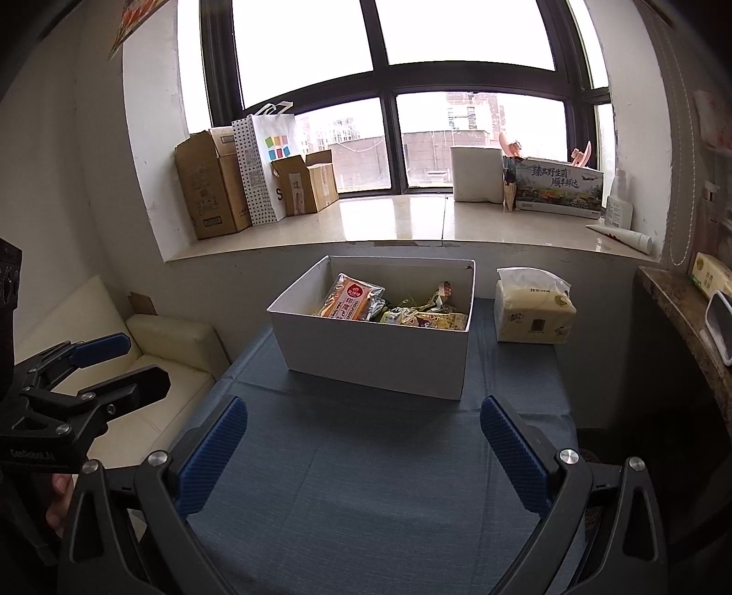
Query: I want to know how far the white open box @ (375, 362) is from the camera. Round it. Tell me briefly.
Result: The range from the camera to the white open box @ (375, 362) is 38cm.
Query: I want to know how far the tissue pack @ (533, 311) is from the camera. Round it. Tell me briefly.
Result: The range from the camera to the tissue pack @ (533, 311) is 39cm.
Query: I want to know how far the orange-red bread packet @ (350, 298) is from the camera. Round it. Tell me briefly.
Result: The range from the camera to the orange-red bread packet @ (350, 298) is 47cm.
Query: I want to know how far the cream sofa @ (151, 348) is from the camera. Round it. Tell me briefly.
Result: The range from the camera to the cream sofa @ (151, 348) is 101cm.
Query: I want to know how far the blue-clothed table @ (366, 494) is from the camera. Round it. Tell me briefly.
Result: The range from the camera to the blue-clothed table @ (366, 494) is 27cm.
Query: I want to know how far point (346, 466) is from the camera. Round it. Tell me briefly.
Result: The range from the camera to point (346, 466) is 31cm.
